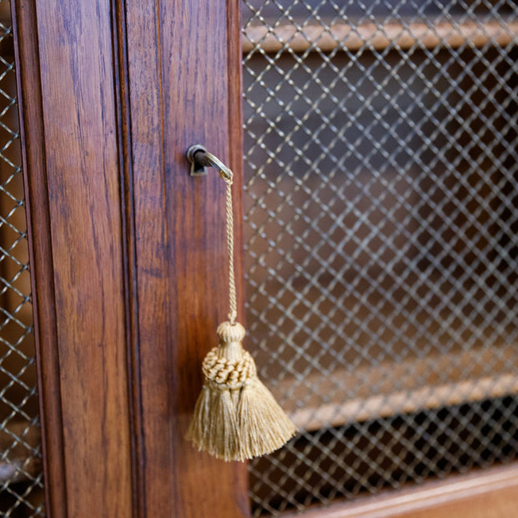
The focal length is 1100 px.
In real life, the gold tassel near x=233, y=378 is about 18.5 cm long.
The depth of the gold tassel near x=233, y=378 is 65.2 cm.
